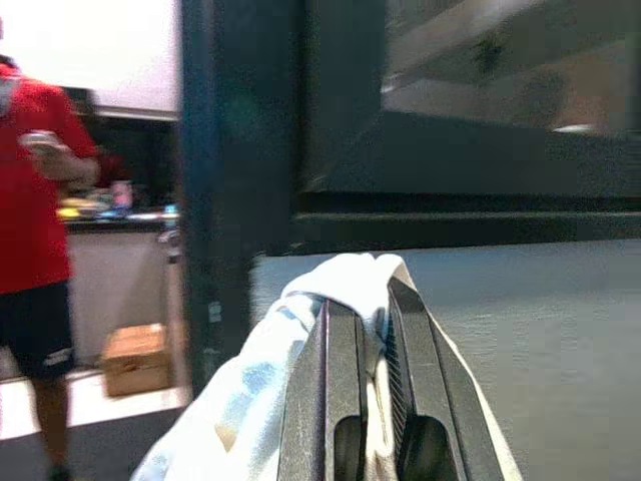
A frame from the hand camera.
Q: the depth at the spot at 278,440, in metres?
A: The depth is 0.083m.
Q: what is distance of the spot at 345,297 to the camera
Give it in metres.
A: Roughly 0.092m.
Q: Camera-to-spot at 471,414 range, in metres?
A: Its depth is about 0.069m.
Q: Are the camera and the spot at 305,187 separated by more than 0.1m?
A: Yep.
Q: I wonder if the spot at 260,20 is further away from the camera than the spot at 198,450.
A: Yep.
